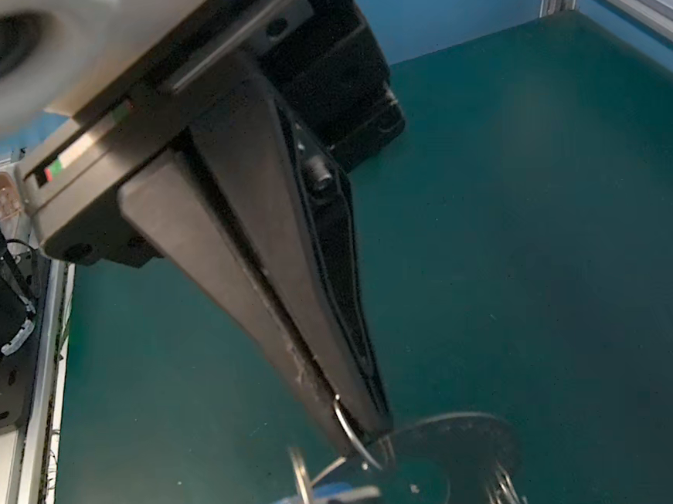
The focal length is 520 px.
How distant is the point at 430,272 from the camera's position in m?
0.482

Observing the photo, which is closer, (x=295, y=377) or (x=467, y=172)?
(x=295, y=377)

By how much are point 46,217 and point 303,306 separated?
0.067m

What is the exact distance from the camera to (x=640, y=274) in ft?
1.486

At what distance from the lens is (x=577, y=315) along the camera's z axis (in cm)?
43.6

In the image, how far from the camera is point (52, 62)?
6.7 centimetres

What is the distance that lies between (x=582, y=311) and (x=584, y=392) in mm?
70

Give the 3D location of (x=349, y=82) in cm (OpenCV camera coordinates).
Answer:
(0.3, -4.4, 14.3)

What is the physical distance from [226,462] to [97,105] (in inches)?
12.73

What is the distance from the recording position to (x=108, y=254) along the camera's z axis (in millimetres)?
140

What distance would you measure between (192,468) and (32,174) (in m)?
0.314

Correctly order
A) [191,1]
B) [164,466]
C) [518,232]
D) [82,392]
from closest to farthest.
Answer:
[191,1], [164,466], [82,392], [518,232]

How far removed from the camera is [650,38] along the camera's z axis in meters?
0.644

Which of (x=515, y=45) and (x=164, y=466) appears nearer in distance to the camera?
(x=164, y=466)

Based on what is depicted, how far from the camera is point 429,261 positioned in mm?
489

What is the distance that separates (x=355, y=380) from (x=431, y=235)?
0.403m

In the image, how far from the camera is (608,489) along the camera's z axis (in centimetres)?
35.2

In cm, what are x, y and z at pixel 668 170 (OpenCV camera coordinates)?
(32.3, -7.5, 52.5)

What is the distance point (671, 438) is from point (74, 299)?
515 mm

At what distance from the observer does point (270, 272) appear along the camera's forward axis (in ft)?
0.384

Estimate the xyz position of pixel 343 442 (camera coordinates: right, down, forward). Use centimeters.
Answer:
(0.1, 4.0, 12.1)

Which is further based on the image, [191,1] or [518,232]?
[518,232]

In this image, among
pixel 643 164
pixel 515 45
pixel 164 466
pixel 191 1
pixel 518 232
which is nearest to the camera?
pixel 191 1
